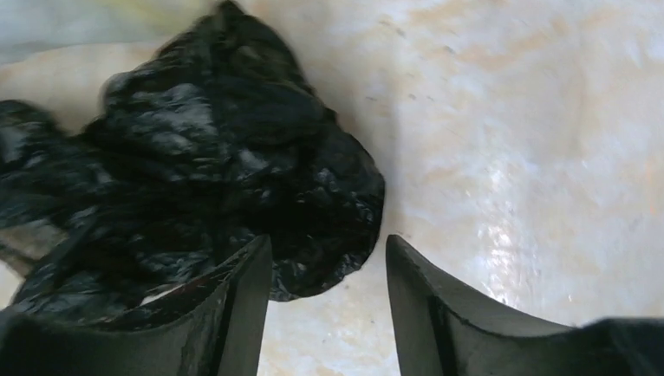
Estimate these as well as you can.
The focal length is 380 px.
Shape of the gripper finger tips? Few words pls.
Tapered, narrowing to blunt tips
ok so pixel (360, 283) and the bag at pixel (205, 152), which one is further away from the camera in this shot
Reply in plain English.
Pixel (360, 283) is further.
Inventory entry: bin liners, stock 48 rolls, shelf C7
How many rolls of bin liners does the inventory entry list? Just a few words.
48 rolls
So how far away from us is pixel (322, 131) in this picture? Reply in plain English.
I'd say 18.6 centimetres.
So how far is the bag at pixel (205, 152) from pixel (19, 210)? Reply in plain English.
Estimated: 9.4 centimetres.
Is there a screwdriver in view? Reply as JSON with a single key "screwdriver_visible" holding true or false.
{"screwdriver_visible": false}
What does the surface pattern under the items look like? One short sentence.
It's a pale cream surface with mottled, marble-like tan markings.
